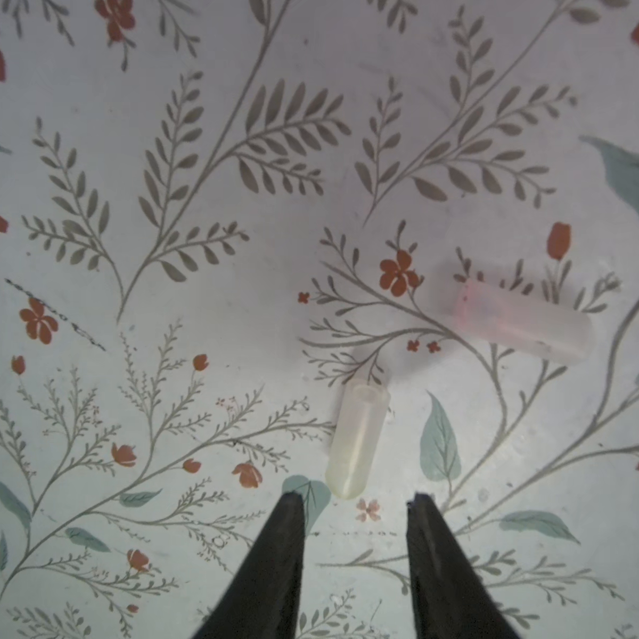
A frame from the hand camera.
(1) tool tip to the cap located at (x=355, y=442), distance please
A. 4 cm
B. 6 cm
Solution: A. 4 cm
